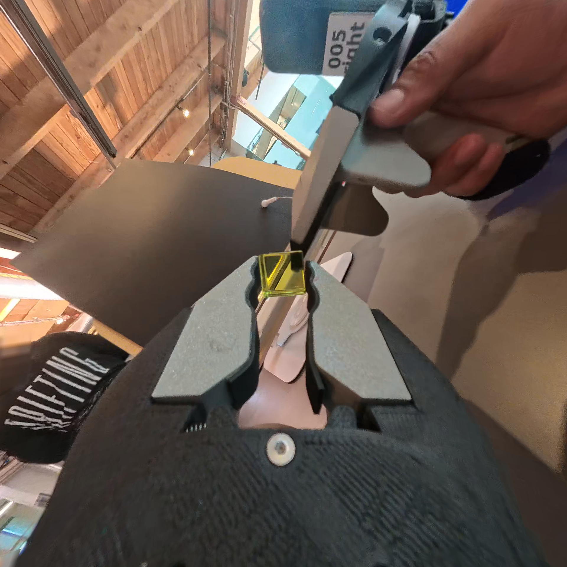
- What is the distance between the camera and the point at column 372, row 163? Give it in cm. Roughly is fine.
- 12 cm.
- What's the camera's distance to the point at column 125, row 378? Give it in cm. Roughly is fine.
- 7 cm.
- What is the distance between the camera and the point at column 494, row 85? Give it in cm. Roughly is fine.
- 12 cm.
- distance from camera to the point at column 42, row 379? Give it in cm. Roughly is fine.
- 88 cm.
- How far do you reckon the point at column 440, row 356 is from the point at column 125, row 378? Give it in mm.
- 178 mm.
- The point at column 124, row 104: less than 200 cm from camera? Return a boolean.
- False
